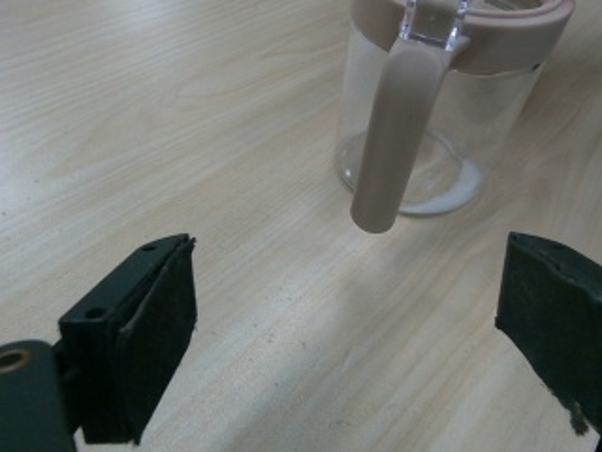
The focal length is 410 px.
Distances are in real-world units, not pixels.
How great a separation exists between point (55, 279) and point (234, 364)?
8.1cm

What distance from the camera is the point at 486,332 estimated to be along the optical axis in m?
0.158

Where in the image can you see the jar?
(429,121)

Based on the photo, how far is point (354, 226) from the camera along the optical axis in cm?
19.1

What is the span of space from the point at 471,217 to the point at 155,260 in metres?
0.162

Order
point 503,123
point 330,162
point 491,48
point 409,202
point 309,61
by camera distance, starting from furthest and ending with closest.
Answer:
1. point 309,61
2. point 330,162
3. point 409,202
4. point 503,123
5. point 491,48

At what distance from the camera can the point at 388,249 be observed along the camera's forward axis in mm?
183

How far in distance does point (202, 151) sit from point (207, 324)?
102mm

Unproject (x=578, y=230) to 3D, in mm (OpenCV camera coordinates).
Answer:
(137, 2, 195)

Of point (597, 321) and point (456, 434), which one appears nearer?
point (597, 321)

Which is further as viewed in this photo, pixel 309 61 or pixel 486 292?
pixel 309 61

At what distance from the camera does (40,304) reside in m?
0.158

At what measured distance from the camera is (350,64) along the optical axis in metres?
0.169

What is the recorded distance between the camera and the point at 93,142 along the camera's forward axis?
0.221 metres

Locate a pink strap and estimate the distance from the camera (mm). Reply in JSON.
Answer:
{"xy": [384, 142], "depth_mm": 131}

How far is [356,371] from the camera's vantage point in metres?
0.146

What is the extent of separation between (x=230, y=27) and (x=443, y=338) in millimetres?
278

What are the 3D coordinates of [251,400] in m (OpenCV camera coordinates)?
(-0.017, 0.059, 0.138)

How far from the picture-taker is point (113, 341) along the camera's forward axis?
0.211 ft
